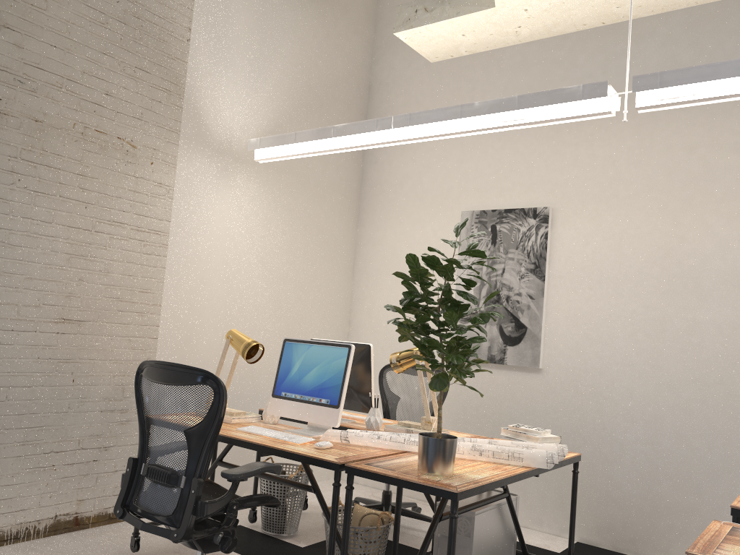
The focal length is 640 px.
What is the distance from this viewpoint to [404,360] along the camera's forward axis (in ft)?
12.1

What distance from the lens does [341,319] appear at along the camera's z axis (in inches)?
223

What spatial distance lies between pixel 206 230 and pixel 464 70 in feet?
8.32

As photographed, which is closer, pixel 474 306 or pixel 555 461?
pixel 555 461

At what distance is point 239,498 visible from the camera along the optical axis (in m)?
2.62

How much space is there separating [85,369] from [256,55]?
2575 millimetres

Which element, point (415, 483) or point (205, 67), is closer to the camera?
point (415, 483)

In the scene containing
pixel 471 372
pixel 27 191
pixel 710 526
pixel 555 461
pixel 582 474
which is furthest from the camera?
pixel 582 474

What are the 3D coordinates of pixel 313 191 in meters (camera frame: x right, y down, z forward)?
(-0.47, -0.79, 5.32)

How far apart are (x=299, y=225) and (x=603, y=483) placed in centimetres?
295

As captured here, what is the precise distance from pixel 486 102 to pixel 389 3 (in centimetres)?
313

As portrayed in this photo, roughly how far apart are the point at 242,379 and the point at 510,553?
89.2 inches

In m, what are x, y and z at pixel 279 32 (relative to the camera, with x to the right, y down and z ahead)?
(-0.70, -1.97, 4.96)

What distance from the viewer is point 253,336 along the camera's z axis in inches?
190

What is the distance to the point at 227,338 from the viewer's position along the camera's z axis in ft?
11.7

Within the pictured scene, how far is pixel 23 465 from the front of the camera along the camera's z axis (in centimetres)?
349

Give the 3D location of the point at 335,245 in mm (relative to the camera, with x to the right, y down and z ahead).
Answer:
(-298, -366, 5570)

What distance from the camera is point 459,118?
342 cm

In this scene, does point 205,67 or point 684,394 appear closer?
point 684,394

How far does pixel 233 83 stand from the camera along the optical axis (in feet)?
15.1

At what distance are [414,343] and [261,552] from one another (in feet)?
6.12

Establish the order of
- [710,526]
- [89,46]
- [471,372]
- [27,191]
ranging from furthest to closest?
[89,46] → [27,191] → [471,372] → [710,526]

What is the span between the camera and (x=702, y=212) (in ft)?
13.6
